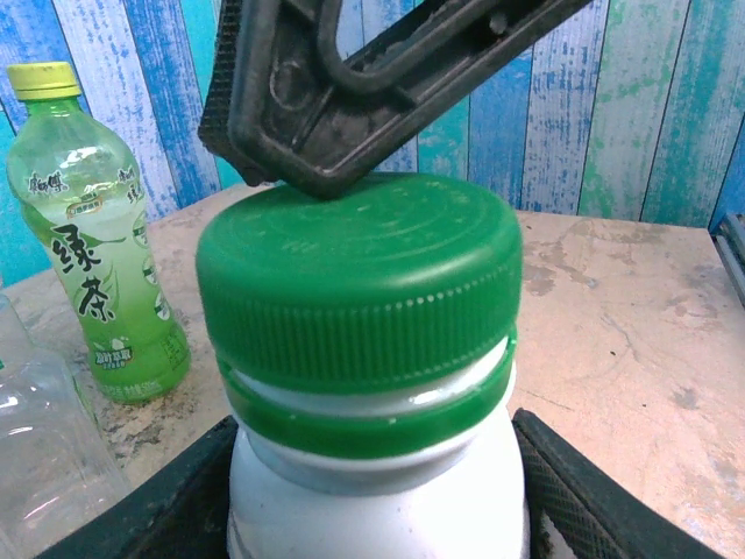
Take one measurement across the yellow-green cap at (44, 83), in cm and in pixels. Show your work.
True size ≈ 1.8 cm
Opposite edges: (43, 63), (45, 99)
Size in pixels = √((45 - 43)² + (99 - 63)²) = 36 px
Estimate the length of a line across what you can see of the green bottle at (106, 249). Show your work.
True size ≈ 21.3 cm
Opposite edges: (24, 64), (168, 389)
Size in pixels = √((168 - 24)² + (389 - 64)²) = 355 px
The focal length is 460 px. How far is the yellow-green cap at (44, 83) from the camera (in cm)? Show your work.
Depth = focal length · true size / size in pixels = 460 · 1.8 / 36 = 23.0 cm
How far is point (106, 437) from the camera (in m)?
0.296
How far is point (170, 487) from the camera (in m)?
0.065
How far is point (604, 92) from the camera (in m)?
0.571
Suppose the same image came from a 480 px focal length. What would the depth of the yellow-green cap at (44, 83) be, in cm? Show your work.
Depth = focal length · true size / size in pixels = 480 · 1.8 / 36 = 24.0 cm
